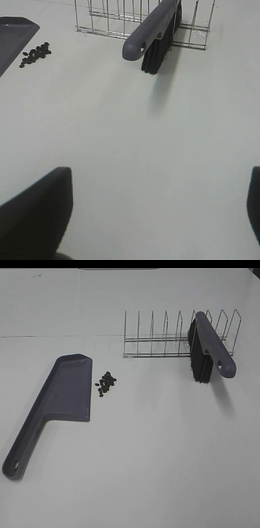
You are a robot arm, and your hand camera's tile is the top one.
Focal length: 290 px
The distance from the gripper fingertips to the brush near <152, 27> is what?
14.4 in
